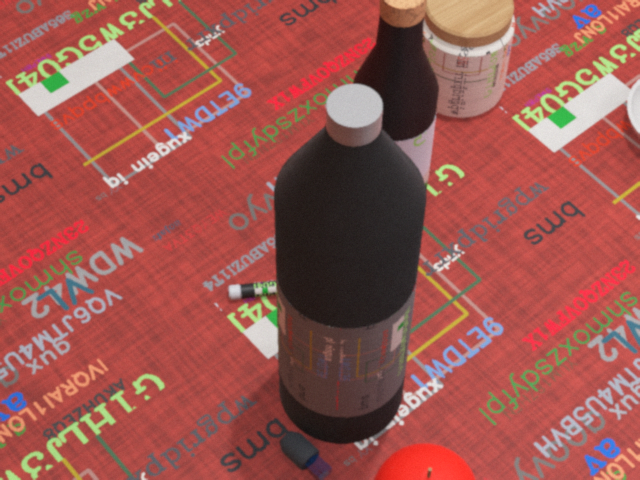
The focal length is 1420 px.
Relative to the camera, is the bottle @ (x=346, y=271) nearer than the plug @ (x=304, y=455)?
Yes.
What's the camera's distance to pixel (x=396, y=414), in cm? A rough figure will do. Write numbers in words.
Ninety-nine centimetres.
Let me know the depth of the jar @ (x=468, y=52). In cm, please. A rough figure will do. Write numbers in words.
One hundred eight centimetres.
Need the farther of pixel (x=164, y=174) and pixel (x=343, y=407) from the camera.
Pixel (x=164, y=174).
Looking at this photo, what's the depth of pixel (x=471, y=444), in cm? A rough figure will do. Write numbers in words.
Ninety-eight centimetres.
